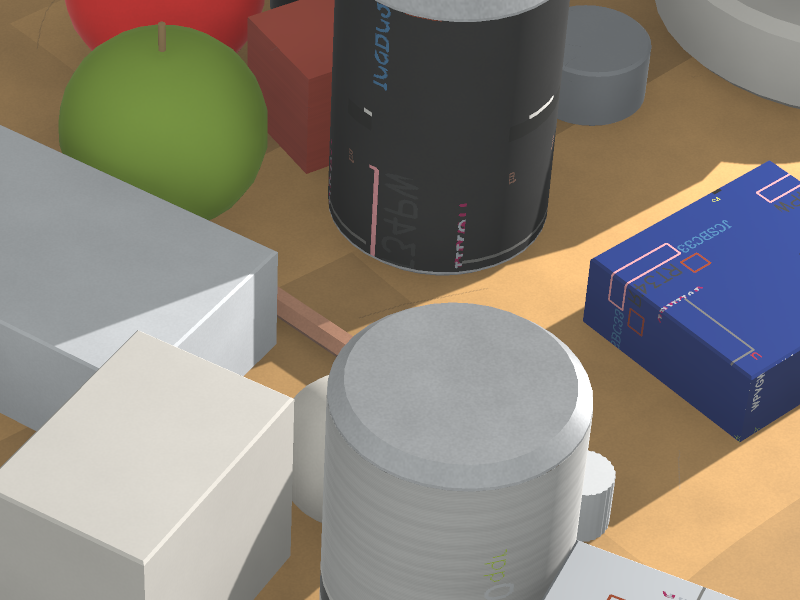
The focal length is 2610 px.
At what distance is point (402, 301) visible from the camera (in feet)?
2.780

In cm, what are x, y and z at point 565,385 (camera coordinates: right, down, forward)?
(4.1, 2.1, 64.3)

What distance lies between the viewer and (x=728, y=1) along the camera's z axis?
36.35 inches

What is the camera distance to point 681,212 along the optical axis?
843mm

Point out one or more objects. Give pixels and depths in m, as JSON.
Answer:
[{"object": "box", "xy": [713, 300], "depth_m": 0.812}]

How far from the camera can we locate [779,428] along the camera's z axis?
81.1 cm

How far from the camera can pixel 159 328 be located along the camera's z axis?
2.537 ft

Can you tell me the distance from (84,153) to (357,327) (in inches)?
4.08

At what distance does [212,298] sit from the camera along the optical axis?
0.784 meters

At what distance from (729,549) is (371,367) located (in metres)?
0.174

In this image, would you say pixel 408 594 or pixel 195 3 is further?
pixel 195 3

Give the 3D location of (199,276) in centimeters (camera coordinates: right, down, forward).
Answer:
(-6.1, -0.7, 79.1)

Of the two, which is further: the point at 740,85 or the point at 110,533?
the point at 740,85

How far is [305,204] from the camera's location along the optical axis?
2.893 ft

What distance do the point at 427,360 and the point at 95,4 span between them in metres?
0.292

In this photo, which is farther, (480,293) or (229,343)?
(480,293)

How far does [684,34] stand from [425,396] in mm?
346

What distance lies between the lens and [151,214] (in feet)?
2.664
